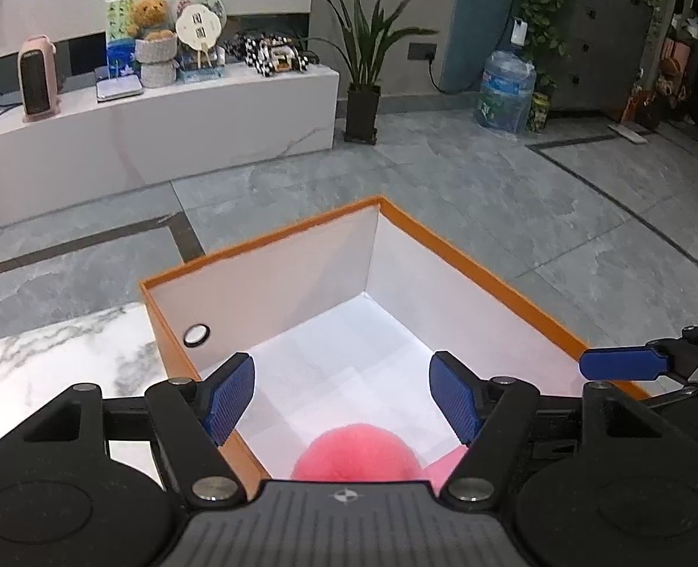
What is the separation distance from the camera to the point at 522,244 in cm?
127.3

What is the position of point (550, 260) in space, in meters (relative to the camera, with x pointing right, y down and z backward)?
(0.607, -0.064, -1.221)

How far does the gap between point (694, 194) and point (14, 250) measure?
3115 millimetres

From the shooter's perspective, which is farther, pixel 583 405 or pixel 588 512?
pixel 583 405

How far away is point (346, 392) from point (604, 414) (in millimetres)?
283

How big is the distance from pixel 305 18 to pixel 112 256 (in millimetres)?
1128

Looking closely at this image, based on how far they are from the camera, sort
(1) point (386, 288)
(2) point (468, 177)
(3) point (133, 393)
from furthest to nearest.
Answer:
(2) point (468, 177) > (1) point (386, 288) > (3) point (133, 393)

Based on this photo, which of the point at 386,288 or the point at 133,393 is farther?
the point at 386,288

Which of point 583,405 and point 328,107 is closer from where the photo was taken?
point 583,405

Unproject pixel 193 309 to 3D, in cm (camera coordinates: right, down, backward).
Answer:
(-11.0, 1.9, -29.7)

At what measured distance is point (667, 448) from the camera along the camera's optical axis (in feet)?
0.20

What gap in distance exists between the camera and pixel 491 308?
313 millimetres

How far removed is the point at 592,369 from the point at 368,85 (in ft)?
5.12

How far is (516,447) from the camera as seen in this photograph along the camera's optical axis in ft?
0.24

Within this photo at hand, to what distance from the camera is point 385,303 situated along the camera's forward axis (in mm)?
417

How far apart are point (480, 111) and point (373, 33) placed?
810 millimetres

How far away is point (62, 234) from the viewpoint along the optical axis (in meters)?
1.07

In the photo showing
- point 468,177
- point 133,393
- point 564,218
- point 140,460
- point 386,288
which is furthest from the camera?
point 468,177

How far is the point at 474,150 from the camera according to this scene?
1.75 m

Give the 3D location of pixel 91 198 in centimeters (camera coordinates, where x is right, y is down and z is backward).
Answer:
(-81.3, -25.9, -119.1)

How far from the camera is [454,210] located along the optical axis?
4.488 feet

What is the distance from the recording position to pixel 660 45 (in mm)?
2937

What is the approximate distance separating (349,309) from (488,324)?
0.14m
